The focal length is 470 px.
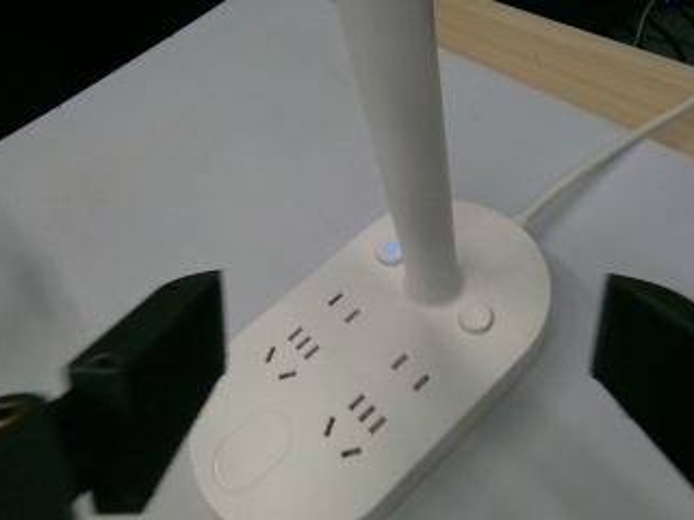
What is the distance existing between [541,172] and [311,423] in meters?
0.188

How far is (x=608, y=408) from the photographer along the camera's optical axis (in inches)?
7.59

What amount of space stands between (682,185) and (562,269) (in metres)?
0.080

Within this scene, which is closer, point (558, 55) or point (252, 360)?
point (252, 360)

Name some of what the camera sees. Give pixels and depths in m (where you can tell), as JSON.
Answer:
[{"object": "blue-lit button", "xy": [391, 252]}, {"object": "post", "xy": [406, 139], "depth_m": 0.132}]

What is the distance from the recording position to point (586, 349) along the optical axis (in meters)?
0.208

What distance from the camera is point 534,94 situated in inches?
11.86

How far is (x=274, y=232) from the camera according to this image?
0.293m

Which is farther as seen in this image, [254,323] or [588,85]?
[588,85]

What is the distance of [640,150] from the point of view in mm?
257

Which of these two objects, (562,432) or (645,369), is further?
(562,432)

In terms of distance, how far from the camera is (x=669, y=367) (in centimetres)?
7.5

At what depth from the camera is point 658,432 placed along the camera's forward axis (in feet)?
0.259

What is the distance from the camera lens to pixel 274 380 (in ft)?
0.671

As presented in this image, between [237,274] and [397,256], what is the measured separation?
10.9cm

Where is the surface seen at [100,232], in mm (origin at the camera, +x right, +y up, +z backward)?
(-173, 19, -334)

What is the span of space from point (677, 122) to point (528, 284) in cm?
16.4

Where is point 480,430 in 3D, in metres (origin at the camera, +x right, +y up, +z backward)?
(0.058, -0.074, -0.201)
